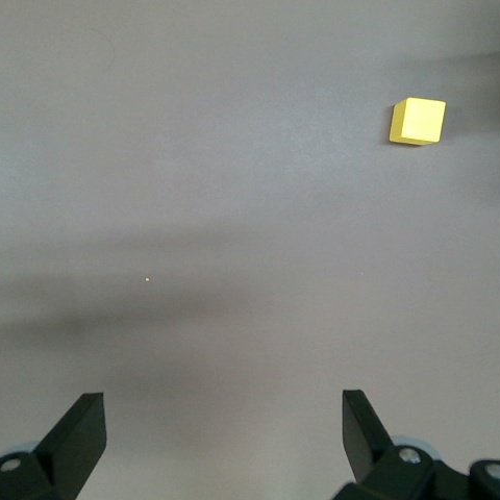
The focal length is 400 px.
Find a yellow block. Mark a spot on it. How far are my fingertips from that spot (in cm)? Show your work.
Where the fingertips would meet: at (223, 398), depth ≈ 16.4 cm
Yellow block: at (418, 120), depth ≈ 50.4 cm
Forward = object depth - fingertip depth = 50.4 - 16.4 = 34.0 cm
Right of the fingertips ≈ 22.2 cm
Down from the fingertips ≈ -22.5 cm
Straight-line distance = √(forward² + right² + down²) = √(34.0² + 22.2² + (-22.5)²) = 46.4 cm
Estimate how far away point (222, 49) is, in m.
0.537
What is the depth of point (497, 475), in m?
0.094
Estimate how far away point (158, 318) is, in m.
0.605
